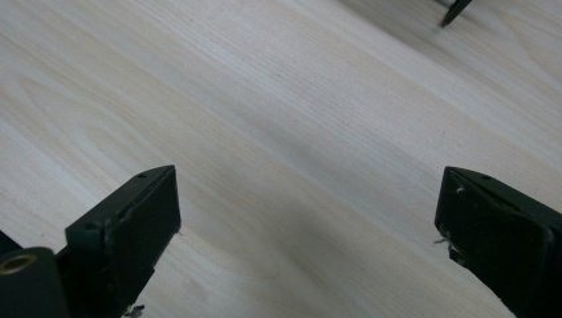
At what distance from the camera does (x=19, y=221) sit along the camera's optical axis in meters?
0.14

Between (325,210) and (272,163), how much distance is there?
1.46 inches

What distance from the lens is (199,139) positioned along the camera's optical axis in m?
0.16

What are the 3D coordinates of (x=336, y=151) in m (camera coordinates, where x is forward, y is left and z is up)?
(0.156, -0.030, 0.004)

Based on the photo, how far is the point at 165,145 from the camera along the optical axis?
15.5cm

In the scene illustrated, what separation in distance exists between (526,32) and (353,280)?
0.18 metres

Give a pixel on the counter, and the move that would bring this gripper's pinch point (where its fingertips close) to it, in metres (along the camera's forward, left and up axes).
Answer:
(265, 119), offset (0.046, 0.017, 0.030)

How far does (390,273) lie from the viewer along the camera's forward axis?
0.14 meters

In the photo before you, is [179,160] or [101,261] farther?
[179,160]

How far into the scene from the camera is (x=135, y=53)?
0.542 ft

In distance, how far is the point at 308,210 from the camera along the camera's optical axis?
15.0cm

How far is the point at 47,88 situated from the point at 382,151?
7.48 inches

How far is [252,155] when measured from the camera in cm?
15.5

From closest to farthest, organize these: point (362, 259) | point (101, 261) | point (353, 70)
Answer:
point (101, 261), point (362, 259), point (353, 70)

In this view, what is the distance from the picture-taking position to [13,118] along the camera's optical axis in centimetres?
15.6

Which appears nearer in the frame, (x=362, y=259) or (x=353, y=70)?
(x=362, y=259)

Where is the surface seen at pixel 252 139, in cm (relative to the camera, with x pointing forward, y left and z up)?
(15.6, 1.5, 1.1)

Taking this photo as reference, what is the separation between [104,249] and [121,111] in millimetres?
119
